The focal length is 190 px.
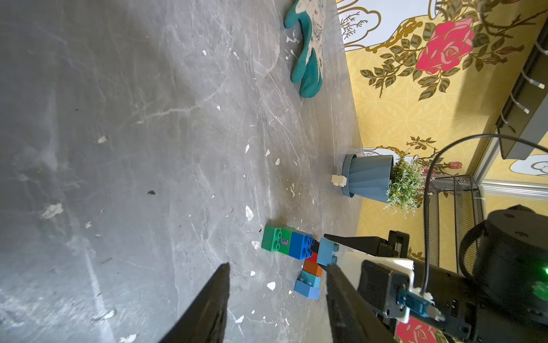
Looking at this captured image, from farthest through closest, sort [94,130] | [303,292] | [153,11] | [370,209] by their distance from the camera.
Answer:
[370,209] → [303,292] → [153,11] → [94,130]

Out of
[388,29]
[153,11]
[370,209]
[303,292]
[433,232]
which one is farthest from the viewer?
[370,209]

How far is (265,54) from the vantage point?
0.262 meters

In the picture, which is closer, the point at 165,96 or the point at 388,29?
the point at 165,96

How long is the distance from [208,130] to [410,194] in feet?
1.796

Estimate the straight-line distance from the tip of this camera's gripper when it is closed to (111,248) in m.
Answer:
0.126

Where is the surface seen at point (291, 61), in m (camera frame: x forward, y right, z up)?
(0.317, 0.027, 0.163)

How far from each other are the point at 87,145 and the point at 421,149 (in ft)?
3.107

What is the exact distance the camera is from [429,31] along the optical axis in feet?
1.543

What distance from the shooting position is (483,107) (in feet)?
1.837

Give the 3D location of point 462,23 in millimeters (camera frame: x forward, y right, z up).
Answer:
(436, 429, 307)

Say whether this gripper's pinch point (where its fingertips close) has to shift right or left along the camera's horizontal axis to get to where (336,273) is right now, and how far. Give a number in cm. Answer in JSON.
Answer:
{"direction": "right", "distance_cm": 2.7}

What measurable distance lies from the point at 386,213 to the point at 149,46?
38.63 inches

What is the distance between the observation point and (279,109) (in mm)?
297

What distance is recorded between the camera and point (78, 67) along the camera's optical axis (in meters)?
0.119

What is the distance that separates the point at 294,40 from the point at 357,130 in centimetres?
48.5

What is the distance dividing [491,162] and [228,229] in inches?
35.73

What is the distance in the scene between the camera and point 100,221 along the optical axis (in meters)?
0.132

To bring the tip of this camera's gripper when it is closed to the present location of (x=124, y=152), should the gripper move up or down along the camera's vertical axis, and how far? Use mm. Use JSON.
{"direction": "up", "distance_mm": 60}

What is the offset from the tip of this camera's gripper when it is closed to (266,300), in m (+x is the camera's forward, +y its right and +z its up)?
(0.207, -0.014, -0.148)

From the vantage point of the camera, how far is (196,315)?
0.063m

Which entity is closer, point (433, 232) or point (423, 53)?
point (423, 53)

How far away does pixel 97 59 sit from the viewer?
12.5 cm

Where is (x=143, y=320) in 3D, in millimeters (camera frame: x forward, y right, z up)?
(158, -109, -120)

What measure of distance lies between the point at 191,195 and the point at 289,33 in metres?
0.276

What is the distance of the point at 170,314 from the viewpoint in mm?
177

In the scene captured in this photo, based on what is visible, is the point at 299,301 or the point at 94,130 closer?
the point at 94,130
